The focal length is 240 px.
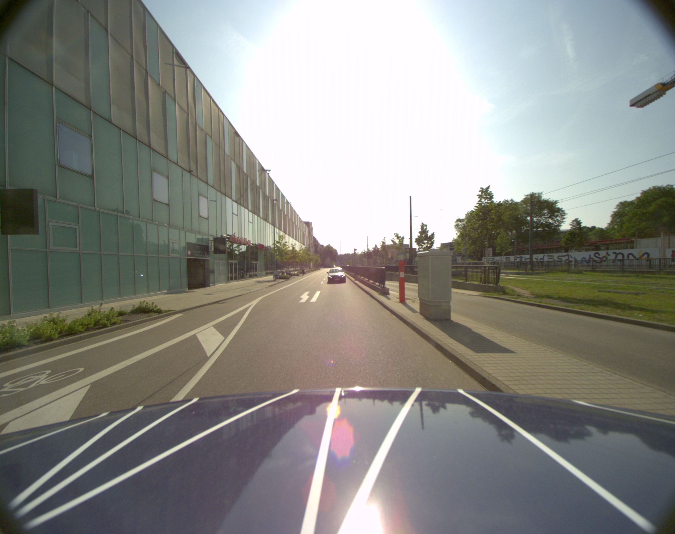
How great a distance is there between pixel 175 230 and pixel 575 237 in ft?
119

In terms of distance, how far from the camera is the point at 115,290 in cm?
1212

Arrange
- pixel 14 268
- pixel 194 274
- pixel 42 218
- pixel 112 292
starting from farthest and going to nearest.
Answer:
pixel 194 274, pixel 112 292, pixel 42 218, pixel 14 268

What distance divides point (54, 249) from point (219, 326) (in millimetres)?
8316

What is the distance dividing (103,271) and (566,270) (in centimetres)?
3713

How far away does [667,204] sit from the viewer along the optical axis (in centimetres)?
6767

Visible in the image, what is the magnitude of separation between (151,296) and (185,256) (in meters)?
4.26

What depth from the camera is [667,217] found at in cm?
6684

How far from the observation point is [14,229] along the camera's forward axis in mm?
7729

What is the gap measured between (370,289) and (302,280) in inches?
727

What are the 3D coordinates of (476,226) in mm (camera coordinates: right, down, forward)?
(8473, -2658, 14543)

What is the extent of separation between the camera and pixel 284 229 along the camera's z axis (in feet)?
172

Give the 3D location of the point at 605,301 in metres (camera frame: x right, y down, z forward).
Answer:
(9.14, 1.09, 8.14)

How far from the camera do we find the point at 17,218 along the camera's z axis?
7.73 metres

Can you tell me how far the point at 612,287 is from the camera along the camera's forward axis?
38.7 ft

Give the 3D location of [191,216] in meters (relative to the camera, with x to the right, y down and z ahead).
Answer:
(-11.50, -4.10, 18.45)

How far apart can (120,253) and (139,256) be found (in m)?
1.19

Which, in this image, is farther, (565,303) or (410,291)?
(410,291)

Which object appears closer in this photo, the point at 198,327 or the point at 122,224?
the point at 198,327

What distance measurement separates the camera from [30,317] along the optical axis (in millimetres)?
8685

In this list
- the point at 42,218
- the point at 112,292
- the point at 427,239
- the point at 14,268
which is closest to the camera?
the point at 14,268

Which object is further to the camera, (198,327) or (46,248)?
(46,248)

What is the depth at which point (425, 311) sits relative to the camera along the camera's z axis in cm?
630
